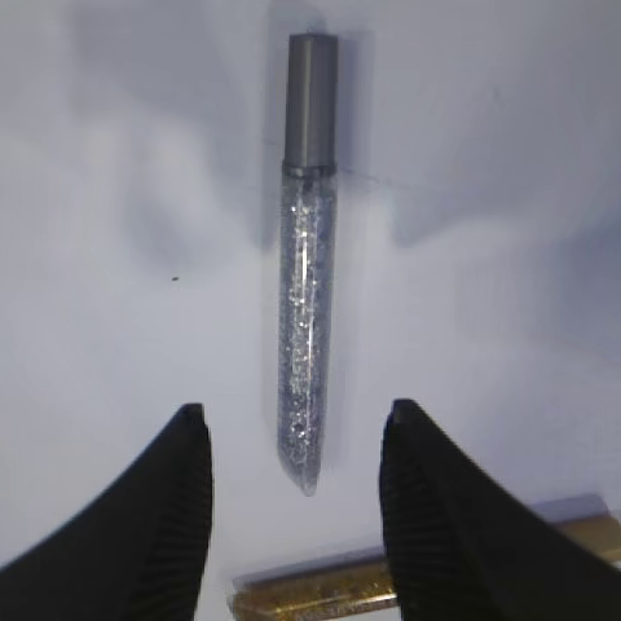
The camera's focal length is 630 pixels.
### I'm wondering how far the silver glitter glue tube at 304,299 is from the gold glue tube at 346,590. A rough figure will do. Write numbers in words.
eleven centimetres

